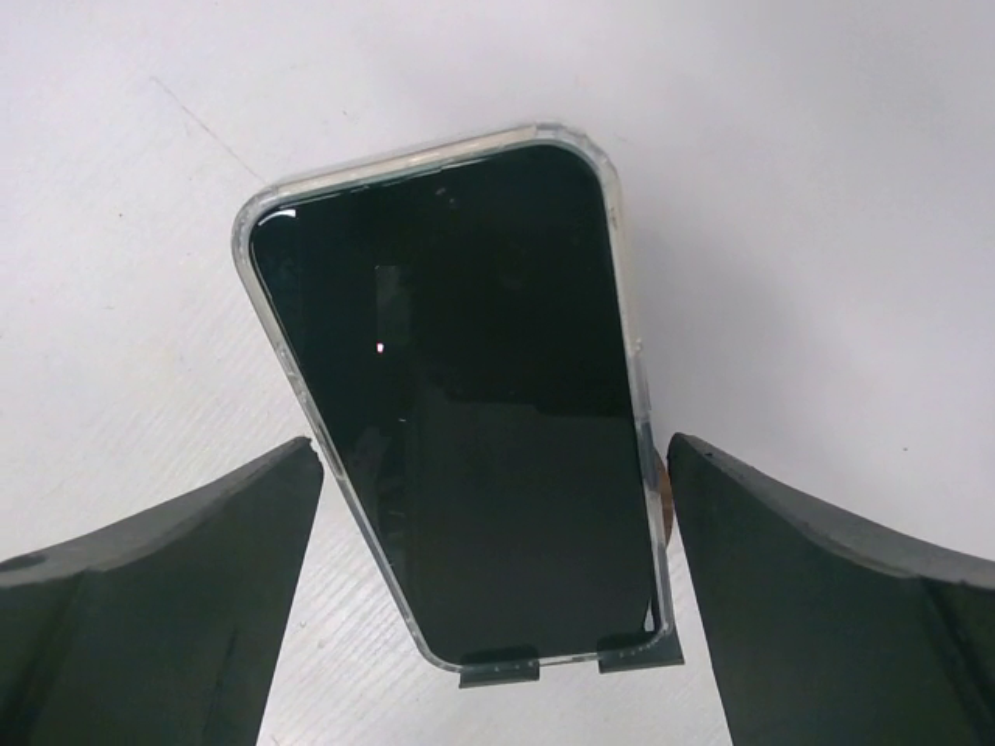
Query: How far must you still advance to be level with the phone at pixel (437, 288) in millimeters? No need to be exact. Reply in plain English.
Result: Along the gripper's pointing direction, the phone at pixel (437, 288) lies ahead of the fingertips by 9 mm.
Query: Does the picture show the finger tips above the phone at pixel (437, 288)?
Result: No.
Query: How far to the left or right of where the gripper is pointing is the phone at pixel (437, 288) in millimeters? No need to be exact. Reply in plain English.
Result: Measured sideways from the fingers, the position of the phone at pixel (437, 288) is 11 mm left.
